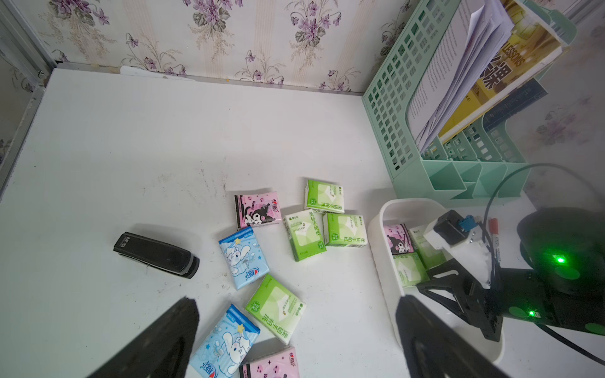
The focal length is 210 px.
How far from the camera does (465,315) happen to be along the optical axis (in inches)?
11.31

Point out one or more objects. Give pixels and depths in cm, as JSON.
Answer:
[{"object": "black stapler", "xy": [157, 255], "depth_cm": 28.0}, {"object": "red marker", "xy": [492, 226], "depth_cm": 50.0}]

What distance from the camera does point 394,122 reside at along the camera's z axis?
49.2 centimetres

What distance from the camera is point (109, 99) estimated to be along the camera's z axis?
41.1 centimetres

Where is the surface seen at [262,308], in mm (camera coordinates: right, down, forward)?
(-51, 160, 298)

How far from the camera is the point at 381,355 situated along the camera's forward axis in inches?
13.06

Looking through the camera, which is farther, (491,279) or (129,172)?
(129,172)

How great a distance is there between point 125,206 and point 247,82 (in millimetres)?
382

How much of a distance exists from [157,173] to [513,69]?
25.71 inches

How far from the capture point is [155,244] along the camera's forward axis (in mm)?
286

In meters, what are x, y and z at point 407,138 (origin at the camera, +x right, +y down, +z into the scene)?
(0.232, -0.095, 0.453)

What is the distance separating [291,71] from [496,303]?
578 mm

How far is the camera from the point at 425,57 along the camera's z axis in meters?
0.41

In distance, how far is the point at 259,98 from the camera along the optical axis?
0.51 metres

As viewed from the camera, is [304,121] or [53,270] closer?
[53,270]

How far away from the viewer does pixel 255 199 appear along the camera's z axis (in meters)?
0.36

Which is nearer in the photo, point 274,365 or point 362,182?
point 274,365

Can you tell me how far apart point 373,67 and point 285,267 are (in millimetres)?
553
